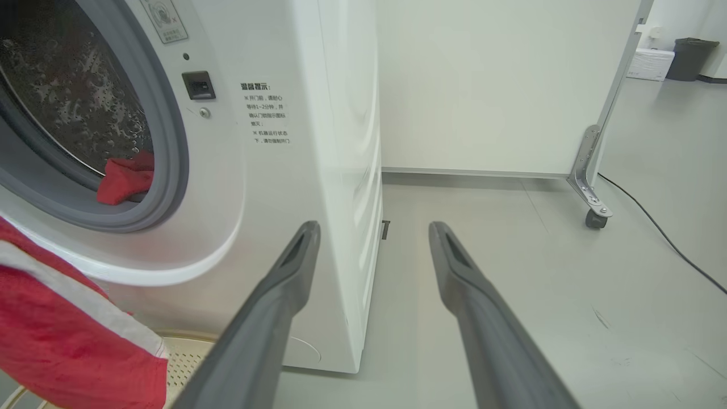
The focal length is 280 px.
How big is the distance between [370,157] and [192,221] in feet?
1.07

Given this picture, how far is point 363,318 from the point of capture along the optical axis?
1.684 feet

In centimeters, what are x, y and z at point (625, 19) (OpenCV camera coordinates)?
(63.1, -49.5, 61.5)

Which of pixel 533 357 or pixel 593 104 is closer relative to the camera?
pixel 533 357

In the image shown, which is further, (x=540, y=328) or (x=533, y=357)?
(x=540, y=328)

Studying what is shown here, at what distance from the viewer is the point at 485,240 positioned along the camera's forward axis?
2.489ft

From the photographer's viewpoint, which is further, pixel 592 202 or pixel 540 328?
pixel 592 202

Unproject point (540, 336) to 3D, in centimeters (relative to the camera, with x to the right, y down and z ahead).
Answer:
(34.4, 21.3, 52.3)

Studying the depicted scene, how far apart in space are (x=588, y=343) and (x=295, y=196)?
60.2 centimetres

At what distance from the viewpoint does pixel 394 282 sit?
65.5 cm

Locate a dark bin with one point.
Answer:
[690,57]

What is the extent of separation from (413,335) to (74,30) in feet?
2.86

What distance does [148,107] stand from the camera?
237 mm

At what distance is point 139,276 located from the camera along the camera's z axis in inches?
14.96

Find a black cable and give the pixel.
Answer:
[662,232]

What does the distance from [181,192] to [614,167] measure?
55.04 inches

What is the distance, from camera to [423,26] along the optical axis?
69.8cm

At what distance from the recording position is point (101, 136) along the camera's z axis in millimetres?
525

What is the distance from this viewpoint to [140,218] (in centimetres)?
32.2

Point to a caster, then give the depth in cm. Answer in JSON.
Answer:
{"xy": [594, 215], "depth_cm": 73.6}
